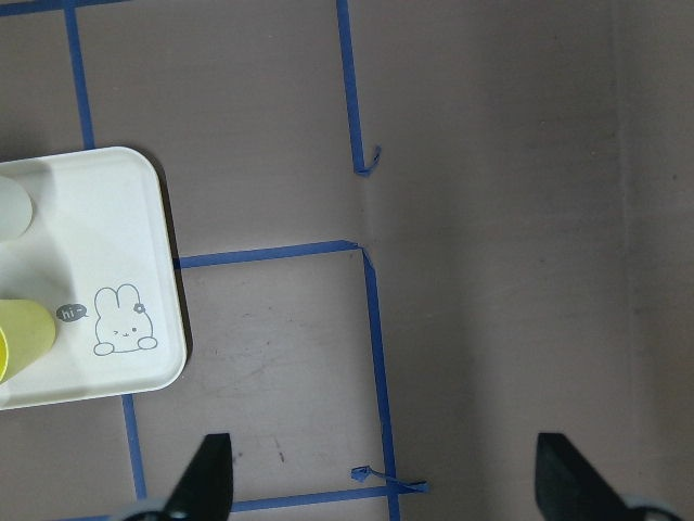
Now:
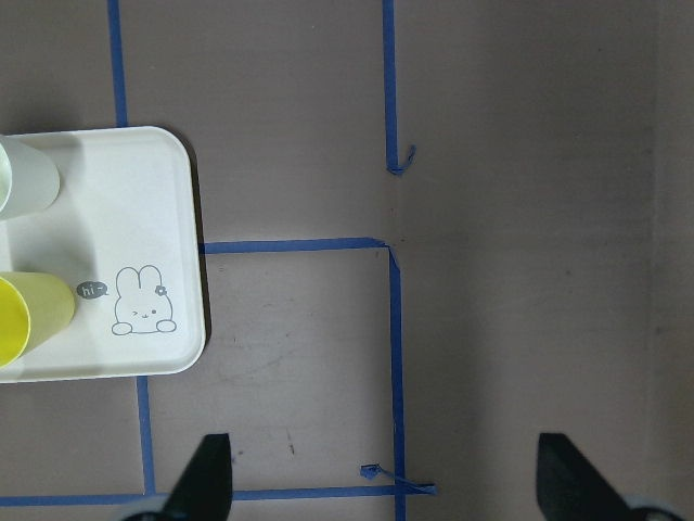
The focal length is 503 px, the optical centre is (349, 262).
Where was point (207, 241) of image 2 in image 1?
[182, 256]
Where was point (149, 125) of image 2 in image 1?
[116, 145]
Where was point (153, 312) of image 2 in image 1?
[133, 330]
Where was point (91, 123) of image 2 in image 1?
[59, 147]
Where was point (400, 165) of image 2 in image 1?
[367, 166]
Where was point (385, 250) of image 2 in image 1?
[359, 251]
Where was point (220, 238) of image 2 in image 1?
[195, 251]
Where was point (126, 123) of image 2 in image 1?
[93, 145]
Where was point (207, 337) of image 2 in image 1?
[189, 351]
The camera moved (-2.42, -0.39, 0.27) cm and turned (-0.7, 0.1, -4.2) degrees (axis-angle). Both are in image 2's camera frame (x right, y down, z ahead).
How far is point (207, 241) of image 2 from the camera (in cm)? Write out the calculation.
In image 1: (182, 256)
Lens distortion: small
Without the rotation = (182, 256) rotated by (0.7, -0.1, 4.2) degrees = (182, 238)
Parallax in x = 182 − 207 = -25 px
Pixels from centre = 182 − 349 = -167 px
Depth = (focal length × move right − pixels from centre × move ahead) ÷ parallax = (503 × (-2.42) − (-167) × 0.27) ÷ (-25) = (-1217.26 − (-45.09)) ÷ (-25) = -1172.17 ÷ (-25) = 46.9 cm
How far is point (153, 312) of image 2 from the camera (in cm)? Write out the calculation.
In image 1: (133, 330)
Lens distortion: small
Without the rotation = (133, 330) rotated by (0.7, -0.1, 4.2) degrees = (128, 308)
Parallax in x = 128 − 153 = -25 px
Pixels from centre = 128 − 349 = -221 px
Depth = (focal length × move right − pixels from centre × move ahead) ÷ parallax = (503 × (-2.42) − (-221) × 0.27) ÷ (-25) = (-1217.26 − (-59.67)) ÷ (-25) = -1157.59 ÷ (-25) = 46.3 cm
